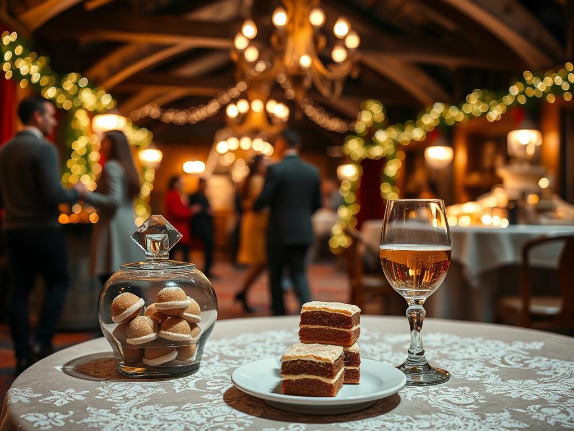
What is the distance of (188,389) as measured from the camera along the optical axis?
2.54ft

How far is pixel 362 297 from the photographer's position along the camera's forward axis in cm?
403

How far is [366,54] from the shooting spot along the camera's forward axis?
8664 mm

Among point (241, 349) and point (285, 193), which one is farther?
point (285, 193)

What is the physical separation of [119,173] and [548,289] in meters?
2.70

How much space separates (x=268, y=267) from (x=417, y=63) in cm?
734

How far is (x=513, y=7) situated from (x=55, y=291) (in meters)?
6.16

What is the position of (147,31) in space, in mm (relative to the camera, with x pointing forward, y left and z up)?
(7820, 1801, 2365)

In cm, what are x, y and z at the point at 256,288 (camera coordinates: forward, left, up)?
(762, 38, -92)

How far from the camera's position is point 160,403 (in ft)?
2.34

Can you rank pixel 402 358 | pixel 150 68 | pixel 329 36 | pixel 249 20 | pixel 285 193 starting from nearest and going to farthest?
pixel 402 358 < pixel 285 193 < pixel 249 20 < pixel 329 36 < pixel 150 68

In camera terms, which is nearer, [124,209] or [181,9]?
[124,209]

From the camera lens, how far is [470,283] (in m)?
3.72

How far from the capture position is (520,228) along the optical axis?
3719mm

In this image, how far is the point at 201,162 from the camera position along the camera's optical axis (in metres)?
14.0

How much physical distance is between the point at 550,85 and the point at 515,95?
1.93ft

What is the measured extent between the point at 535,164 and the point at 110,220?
5325mm

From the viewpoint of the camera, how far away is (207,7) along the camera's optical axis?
33.4 ft

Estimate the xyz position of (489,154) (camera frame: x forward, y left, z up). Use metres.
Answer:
(9.04, -3.02, 0.91)

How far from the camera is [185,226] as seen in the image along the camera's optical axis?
7453mm

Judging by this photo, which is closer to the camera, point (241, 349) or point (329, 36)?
point (241, 349)

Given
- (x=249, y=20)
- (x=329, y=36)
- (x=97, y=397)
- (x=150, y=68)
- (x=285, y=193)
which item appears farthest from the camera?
(x=150, y=68)

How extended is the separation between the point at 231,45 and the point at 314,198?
15.5 feet
